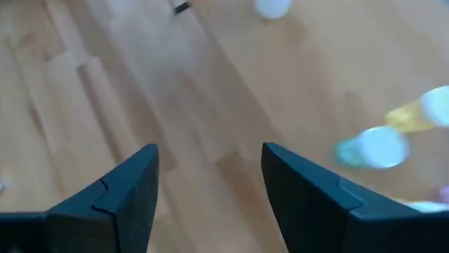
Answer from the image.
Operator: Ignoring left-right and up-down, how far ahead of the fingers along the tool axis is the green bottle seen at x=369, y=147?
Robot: 3 in.
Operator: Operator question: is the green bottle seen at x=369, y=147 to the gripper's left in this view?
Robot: Nope.
